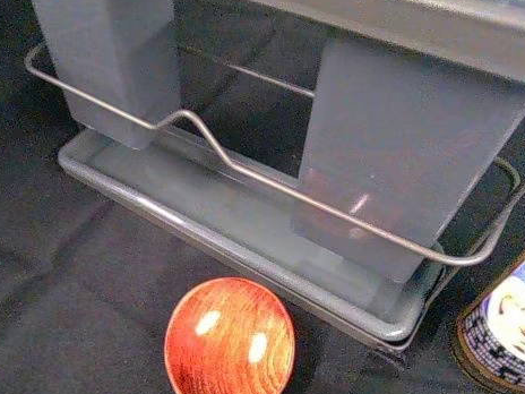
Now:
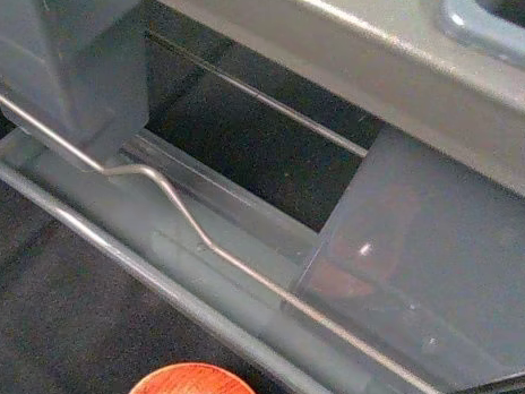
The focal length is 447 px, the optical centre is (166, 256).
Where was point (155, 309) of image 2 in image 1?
[195, 258]
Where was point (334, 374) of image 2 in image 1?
[343, 289]
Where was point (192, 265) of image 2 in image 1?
[222, 220]
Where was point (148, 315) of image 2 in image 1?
[190, 263]
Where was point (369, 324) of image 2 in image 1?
[352, 212]
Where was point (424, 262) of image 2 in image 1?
[370, 135]
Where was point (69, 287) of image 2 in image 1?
[125, 247]
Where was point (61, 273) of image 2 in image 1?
[119, 238]
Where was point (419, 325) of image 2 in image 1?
[383, 197]
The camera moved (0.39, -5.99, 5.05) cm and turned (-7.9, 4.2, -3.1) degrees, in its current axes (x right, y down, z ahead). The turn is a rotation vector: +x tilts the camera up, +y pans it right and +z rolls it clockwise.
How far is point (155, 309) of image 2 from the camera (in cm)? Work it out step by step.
Match in image 1: (195, 258)
Lens distortion: small
Corrected for the turn = (195, 258) rotated by (7.9, -4.2, 3.1) degrees = (164, 197)
Shift in y = 197 - 309 = -112 px
Pixels from centre = 197 - 256 = -59 px
Depth = (focal length × move down - pixels from centre × move ahead) / shift = (447 × (-5.99) - (-59) × 5.05) / (-112) = (-2677.53 - (-297.95)) / (-112) = -2379.58 / (-112) = 21.2 cm
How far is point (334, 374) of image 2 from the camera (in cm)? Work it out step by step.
Match in image 1: (343, 289)
Lens distortion: small
Corrected for the turn = (343, 289) rotated by (7.9, -4.2, 3.1) degrees = (305, 236)
Shift in y = 236 - 374 = -138 px
Pixels from centre = 236 - 256 = -20 px
Depth = (focal length × move down - pixels from centre × move ahead) / shift = (447 × (-5.99) - (-20) × 5.05) / (-138) = (-2677.53 - (-101)) / (-138) = -2576.53 / (-138) = 18.7 cm
